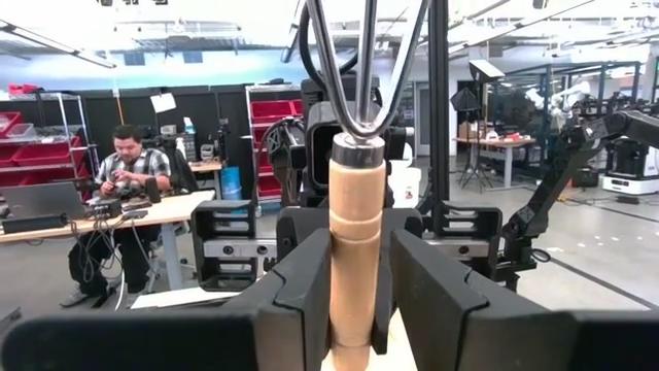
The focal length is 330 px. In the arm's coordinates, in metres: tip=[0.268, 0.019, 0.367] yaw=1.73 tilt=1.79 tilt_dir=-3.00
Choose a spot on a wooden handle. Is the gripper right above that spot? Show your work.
Wooden handle: pixel (358, 232)
Going straight down, the gripper lands at: (363, 249)
Offset right in the image ≈ -0.001 m
Offset up in the image ≈ -0.006 m, ignoring height (the point only appears above the landing spot because of the viewpoint)
Image right, in the arm's axes = (cos(yaw), sin(yaw)) = (cos(1.73), sin(1.73)) = (-0.159, 0.987)
Image up, in the arm's axes = (-sin(yaw), cos(yaw)) = (-0.987, -0.159)
Move = offset right × image right + offset up × image up = -0.001 × (-0.159, 0.987) + (-0.006) × (-0.987, -0.159) = (0.006, 0.000) m
Goal = tip + move = (0.268, 0.019) + (0.006, 0.000) = (0.274, 0.019) m
Length of the move = √(0.006² + 0.000²) = 0.006 m
Lined up (within 0.02 m)? 0.006 < 0.02, so yes
